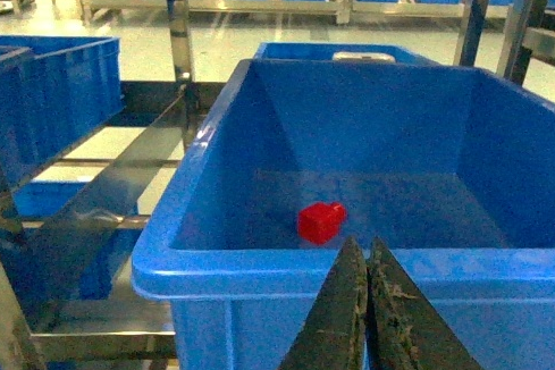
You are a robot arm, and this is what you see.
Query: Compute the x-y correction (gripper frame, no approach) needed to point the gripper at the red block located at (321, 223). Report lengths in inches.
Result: left by 0.5 and down by 10.2
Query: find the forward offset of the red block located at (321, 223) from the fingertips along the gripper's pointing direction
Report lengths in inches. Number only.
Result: 12.7
